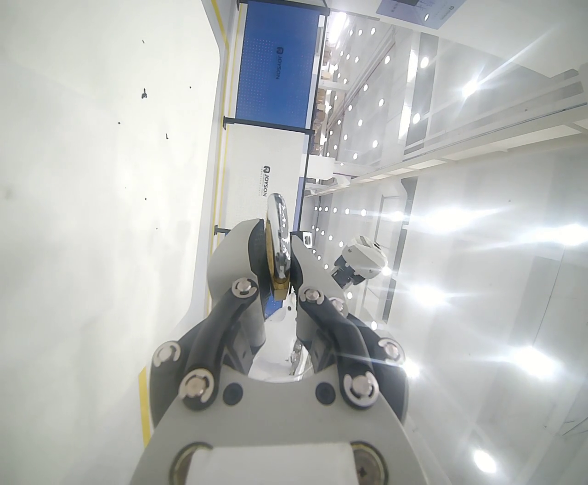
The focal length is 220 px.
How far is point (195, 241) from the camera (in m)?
0.510
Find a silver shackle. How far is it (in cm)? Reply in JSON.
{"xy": [278, 219], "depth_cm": 10.8}
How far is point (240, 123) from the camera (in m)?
2.732
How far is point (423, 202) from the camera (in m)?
4.289
